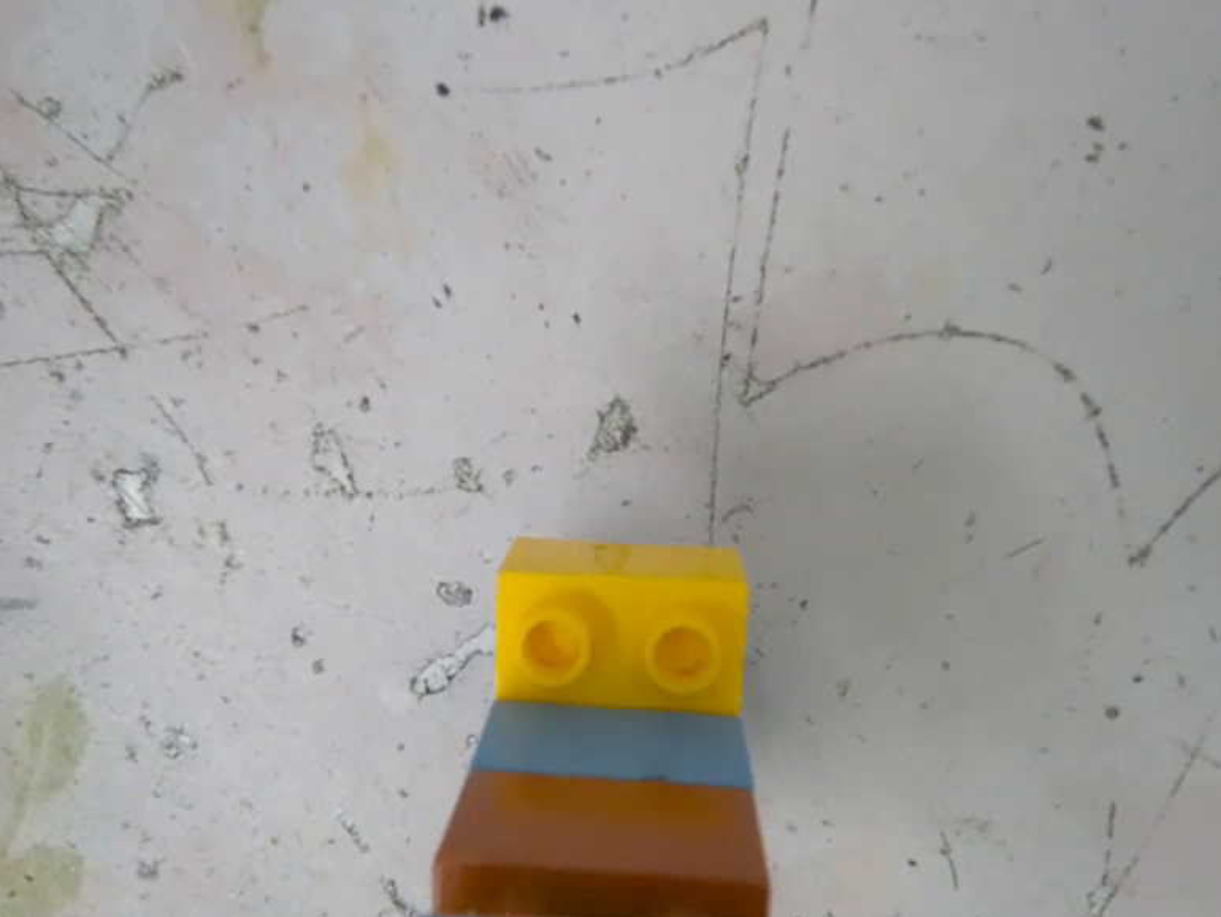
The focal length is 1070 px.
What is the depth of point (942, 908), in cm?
20.0
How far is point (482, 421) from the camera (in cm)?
18.8
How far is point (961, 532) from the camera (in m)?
0.18
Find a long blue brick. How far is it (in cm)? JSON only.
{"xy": [544, 738], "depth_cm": 12.7}
